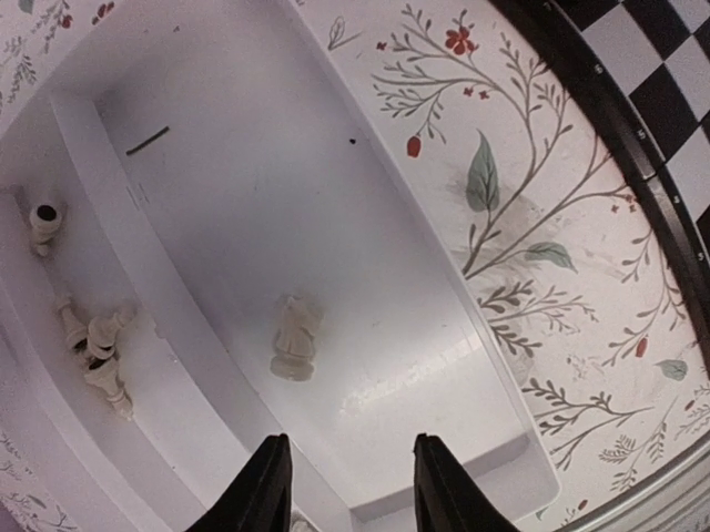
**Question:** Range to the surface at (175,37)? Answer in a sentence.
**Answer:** By my estimate, the surface at (175,37) is 13.7 centimetres from the camera.

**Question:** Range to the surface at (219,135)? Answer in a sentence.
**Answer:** By my estimate, the surface at (219,135) is 14.3 centimetres from the camera.

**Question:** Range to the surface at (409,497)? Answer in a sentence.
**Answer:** By my estimate, the surface at (409,497) is 16.3 centimetres from the camera.

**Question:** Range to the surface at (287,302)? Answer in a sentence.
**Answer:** By my estimate, the surface at (287,302) is 15.3 centimetres from the camera.

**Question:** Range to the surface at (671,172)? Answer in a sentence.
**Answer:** By my estimate, the surface at (671,172) is 11.8 centimetres from the camera.

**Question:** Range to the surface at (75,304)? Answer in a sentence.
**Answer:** By my estimate, the surface at (75,304) is 15.9 centimetres from the camera.

